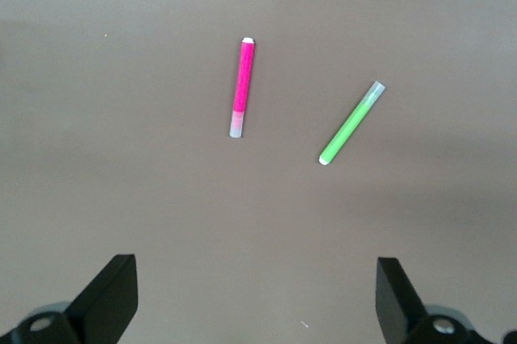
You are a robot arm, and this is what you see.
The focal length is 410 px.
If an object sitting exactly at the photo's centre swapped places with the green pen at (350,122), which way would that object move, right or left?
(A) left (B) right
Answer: B
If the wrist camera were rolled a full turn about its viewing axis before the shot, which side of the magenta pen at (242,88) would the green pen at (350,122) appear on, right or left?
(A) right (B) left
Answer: A
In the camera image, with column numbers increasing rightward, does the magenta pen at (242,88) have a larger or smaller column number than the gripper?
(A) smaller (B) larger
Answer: A
